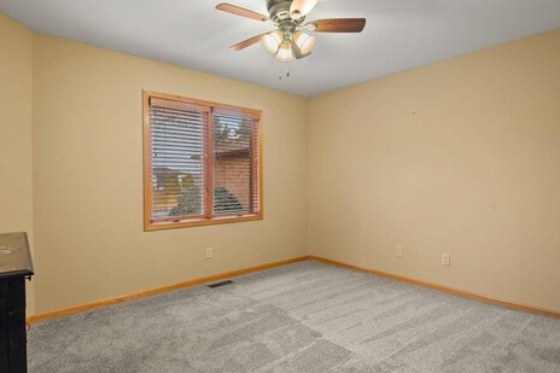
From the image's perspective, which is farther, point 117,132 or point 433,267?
point 433,267

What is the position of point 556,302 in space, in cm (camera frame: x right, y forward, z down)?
(242, 303, 102)

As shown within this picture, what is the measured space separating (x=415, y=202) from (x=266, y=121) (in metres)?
2.21

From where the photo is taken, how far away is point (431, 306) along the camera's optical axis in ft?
10.7

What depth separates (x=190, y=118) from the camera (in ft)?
12.5

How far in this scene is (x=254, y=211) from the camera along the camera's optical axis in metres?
4.52

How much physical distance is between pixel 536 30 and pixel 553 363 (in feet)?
8.87

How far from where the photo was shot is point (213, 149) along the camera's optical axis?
4.01 metres

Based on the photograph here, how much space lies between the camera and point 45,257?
9.10ft

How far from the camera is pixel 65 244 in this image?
2.89m

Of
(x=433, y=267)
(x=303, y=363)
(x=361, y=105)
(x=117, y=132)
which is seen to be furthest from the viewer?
(x=361, y=105)

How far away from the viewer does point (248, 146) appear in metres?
4.44

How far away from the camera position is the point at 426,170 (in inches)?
152

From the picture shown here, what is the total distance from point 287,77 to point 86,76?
7.60 feet

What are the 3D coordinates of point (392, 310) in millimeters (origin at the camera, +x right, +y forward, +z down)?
(1040, 3115, 1162)

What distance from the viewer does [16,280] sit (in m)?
0.93

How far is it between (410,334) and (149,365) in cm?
197

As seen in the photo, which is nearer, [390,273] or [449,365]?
[449,365]

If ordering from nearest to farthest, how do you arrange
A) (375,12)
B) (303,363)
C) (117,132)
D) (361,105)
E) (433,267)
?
1. (303,363)
2. (375,12)
3. (117,132)
4. (433,267)
5. (361,105)

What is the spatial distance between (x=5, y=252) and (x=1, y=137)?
6.18 ft

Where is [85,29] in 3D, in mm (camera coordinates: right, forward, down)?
(-1698, 2701, -1361)

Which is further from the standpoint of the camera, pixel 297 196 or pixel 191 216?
pixel 297 196

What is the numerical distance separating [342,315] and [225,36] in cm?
275
